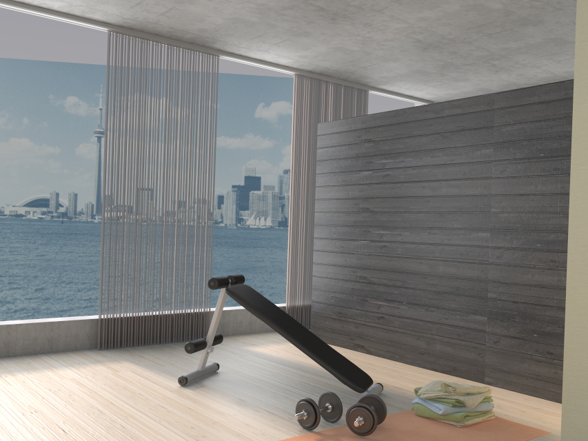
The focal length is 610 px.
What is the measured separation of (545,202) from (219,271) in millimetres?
31445

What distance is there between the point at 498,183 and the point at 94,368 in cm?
328

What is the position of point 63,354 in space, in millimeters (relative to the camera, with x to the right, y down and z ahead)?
(-1887, 1099, 4967)

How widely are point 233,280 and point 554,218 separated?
2.23 m

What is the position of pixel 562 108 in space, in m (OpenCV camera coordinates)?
(1.79, -0.75, 4.11)

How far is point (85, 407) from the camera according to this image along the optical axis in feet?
11.7

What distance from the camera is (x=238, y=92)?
35.1m

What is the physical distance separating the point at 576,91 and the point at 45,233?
3391cm

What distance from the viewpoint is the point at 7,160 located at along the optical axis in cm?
3320

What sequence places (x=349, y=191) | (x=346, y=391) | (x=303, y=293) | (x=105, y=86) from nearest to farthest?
(x=346, y=391), (x=349, y=191), (x=303, y=293), (x=105, y=86)

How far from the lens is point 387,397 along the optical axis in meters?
4.04

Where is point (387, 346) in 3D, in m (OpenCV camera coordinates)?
(0.80, 1.08, 5.25)

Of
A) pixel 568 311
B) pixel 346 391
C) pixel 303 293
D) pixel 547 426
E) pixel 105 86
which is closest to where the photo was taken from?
pixel 568 311

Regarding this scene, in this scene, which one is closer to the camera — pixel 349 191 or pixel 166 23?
pixel 166 23

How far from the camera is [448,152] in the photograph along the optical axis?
4822mm

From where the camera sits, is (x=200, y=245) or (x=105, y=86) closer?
(x=200, y=245)

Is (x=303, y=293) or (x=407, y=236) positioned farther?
(x=303, y=293)

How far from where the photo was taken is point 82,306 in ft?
111

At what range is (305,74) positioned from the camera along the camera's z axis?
256 inches

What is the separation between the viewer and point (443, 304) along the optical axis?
480cm

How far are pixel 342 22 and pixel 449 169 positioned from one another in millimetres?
1460

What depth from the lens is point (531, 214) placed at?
4.26 metres

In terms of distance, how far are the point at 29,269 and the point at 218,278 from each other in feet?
106
